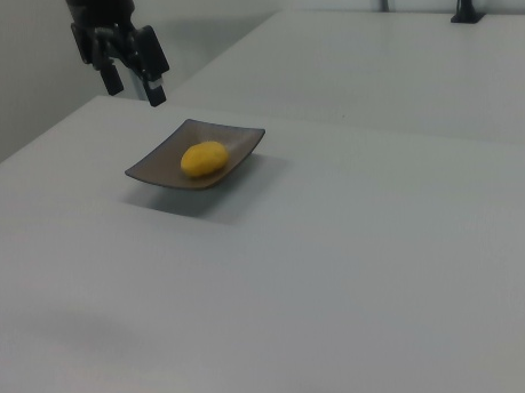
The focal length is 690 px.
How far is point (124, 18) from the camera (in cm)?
83.8
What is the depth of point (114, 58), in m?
0.882
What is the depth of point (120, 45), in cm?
85.4
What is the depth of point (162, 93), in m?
0.882
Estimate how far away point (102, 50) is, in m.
0.887
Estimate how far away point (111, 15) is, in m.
0.827
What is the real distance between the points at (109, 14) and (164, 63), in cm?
8.5
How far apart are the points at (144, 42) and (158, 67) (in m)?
0.036
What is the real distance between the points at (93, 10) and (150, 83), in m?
0.110
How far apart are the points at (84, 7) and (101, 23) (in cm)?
2.6
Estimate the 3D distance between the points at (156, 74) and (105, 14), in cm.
9.1
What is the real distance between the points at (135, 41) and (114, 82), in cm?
13.4
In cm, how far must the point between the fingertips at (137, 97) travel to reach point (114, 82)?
4.6
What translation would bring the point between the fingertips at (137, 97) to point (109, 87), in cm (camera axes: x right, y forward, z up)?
-4.2, 1.4, 1.5
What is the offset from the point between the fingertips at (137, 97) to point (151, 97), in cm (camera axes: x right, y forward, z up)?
2.9, -4.3, -0.4
